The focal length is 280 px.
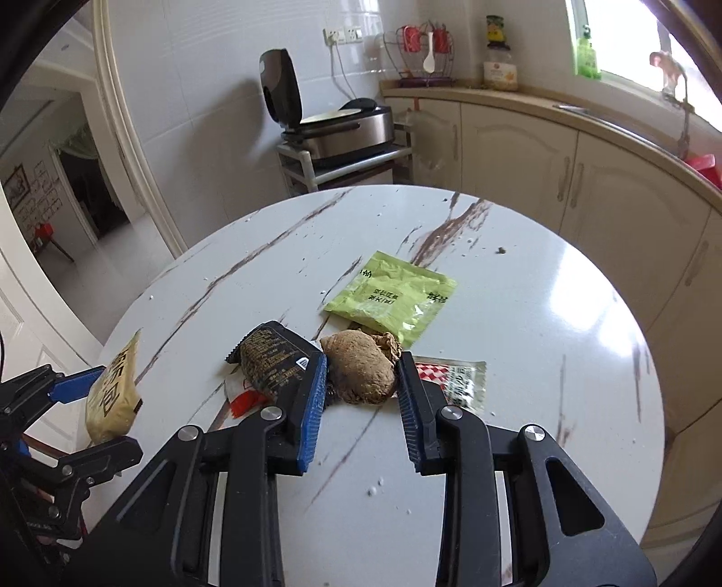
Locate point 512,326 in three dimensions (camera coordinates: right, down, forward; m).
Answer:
(0.114, 0.028, 0.180)

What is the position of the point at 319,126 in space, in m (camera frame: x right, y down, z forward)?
(-0.116, -0.499, 0.743)

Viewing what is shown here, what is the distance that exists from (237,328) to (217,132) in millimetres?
924

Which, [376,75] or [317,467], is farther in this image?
[376,75]

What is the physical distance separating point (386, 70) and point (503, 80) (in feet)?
1.746

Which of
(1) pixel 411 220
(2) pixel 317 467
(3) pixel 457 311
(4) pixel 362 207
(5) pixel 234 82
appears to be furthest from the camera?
(5) pixel 234 82

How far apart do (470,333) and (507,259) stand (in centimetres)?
9.7

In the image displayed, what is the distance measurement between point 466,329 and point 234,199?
104.0cm

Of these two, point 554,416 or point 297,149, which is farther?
point 297,149

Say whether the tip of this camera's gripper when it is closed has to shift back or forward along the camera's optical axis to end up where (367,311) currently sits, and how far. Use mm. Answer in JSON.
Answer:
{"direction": "forward", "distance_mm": 72}

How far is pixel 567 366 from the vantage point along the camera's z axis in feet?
0.480

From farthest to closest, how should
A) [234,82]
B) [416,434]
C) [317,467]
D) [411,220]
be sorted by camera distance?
[234,82]
[411,220]
[317,467]
[416,434]

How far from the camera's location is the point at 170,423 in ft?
0.521

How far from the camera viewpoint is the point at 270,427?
0.230ft

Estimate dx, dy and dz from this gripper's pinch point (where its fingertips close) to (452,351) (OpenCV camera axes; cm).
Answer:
(6.3, 0.6, 4.7)

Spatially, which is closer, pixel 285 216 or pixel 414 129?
pixel 285 216

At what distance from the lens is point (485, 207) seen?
302mm

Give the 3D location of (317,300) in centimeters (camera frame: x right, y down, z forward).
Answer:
(-3.4, 1.0, 23.3)

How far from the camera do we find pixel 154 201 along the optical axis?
79.1 centimetres

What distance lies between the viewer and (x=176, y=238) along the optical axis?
0.914 metres

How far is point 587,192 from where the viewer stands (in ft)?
1.747

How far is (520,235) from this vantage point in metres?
0.256

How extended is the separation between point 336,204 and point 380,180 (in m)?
0.662

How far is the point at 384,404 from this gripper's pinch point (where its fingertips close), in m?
0.047

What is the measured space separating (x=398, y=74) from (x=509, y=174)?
0.686 m

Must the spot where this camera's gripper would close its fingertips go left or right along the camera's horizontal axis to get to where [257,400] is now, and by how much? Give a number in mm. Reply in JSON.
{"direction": "left", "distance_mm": 68}

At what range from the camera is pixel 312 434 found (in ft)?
0.253
